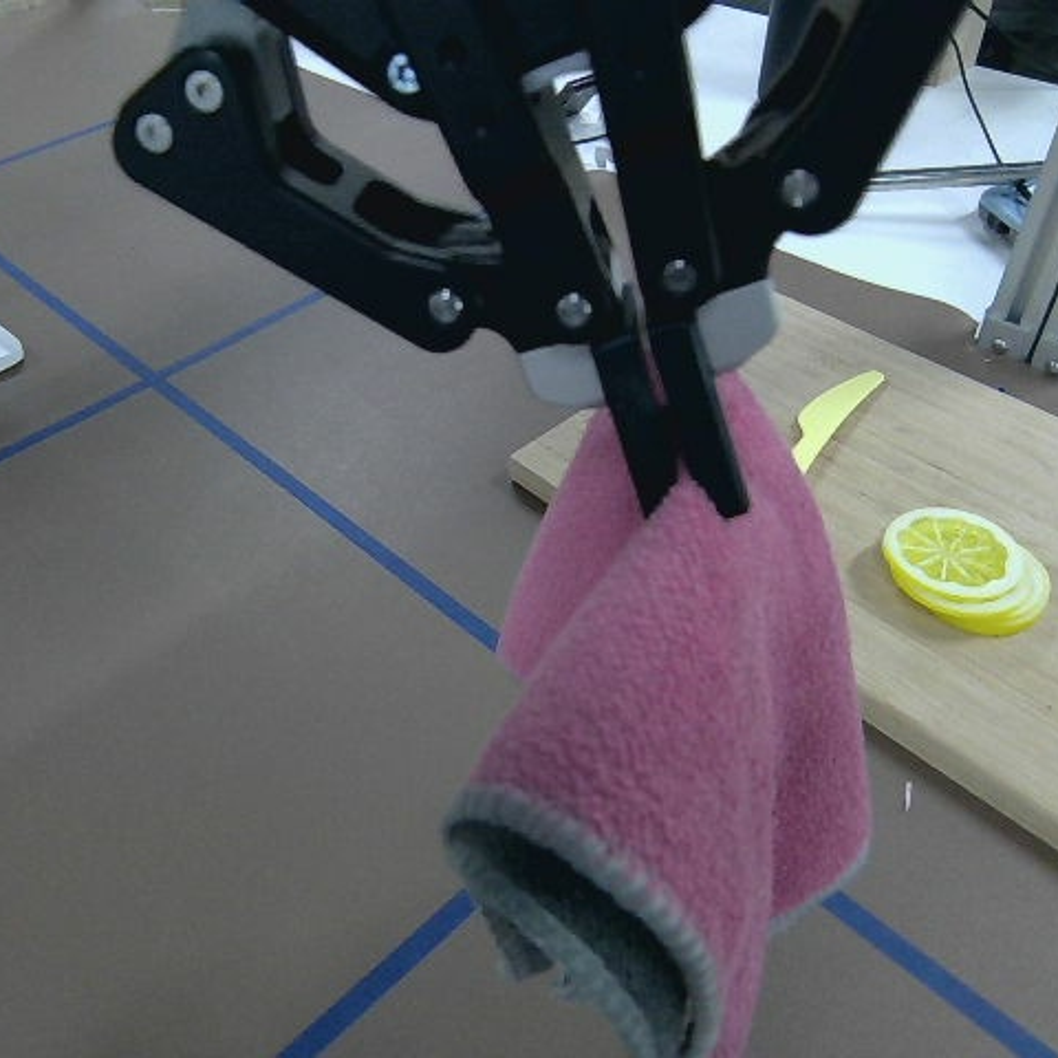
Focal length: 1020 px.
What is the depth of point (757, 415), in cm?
20.7
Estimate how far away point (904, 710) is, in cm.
43.1
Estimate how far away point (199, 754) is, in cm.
45.4
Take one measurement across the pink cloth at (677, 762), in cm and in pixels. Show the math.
Real size ≈ 11.5 cm
Edge pixels: (606, 1011), (774, 428)
Apparent size = √((774 − 606)² + (1011 − 428)²) = 607 px
